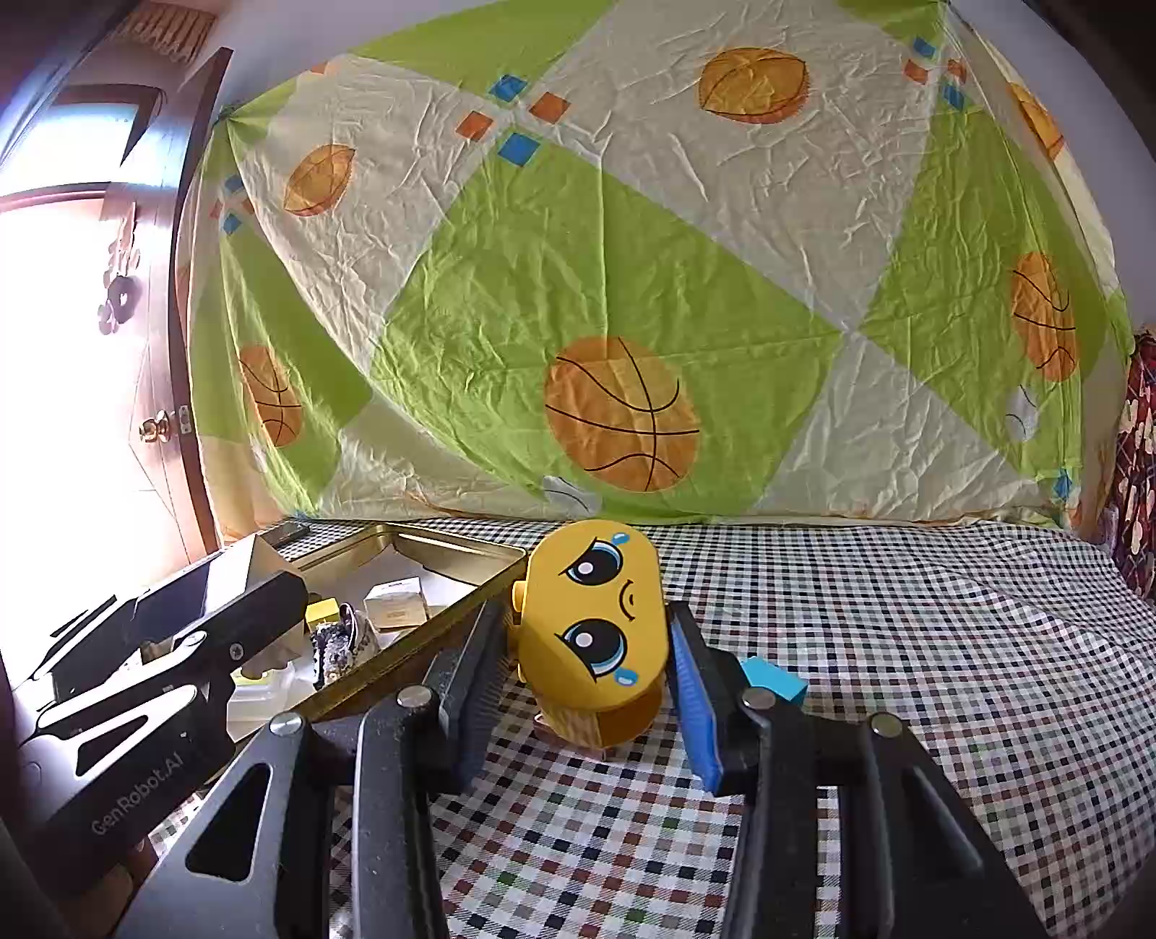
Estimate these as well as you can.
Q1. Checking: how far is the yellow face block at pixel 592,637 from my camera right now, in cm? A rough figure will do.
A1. 11 centimeters.

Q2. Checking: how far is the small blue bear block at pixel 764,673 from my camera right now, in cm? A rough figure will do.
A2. 20 centimeters.

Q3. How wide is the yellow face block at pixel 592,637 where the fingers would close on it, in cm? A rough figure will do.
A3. 4 centimeters.

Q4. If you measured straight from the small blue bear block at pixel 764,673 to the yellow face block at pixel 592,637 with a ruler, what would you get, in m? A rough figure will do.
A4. 0.14 meters.

